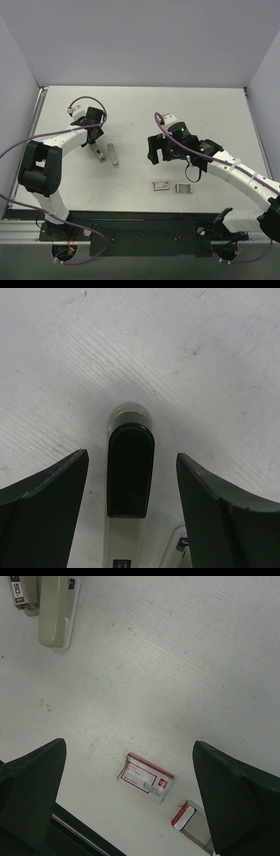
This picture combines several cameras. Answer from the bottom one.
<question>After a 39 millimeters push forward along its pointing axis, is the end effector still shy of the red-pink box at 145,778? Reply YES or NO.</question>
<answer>YES</answer>
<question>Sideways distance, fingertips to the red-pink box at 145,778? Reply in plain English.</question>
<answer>The left/right displacement of the red-pink box at 145,778 relative to the tool tip is 1.9 centimeters to the right.</answer>
